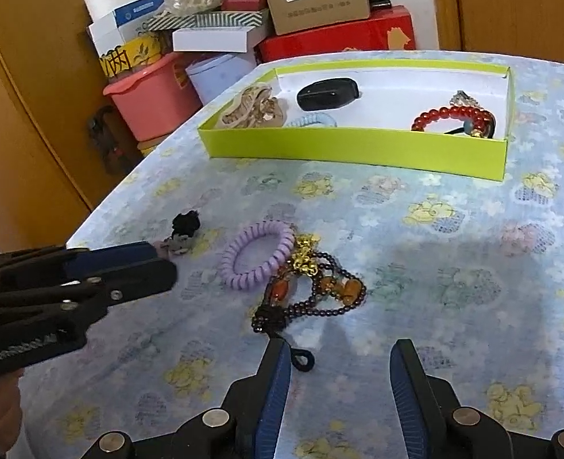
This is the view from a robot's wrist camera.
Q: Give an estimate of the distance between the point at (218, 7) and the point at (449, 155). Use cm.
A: Approximately 79.9 cm.
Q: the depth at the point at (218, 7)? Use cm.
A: 76.1 cm, roughly.
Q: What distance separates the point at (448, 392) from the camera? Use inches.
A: Around 3.2 in.
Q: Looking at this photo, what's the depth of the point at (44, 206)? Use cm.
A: I'd estimate 74.5 cm.
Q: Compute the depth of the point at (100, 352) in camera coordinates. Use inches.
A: Approximately 8.4 in.
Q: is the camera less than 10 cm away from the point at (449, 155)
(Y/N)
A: N
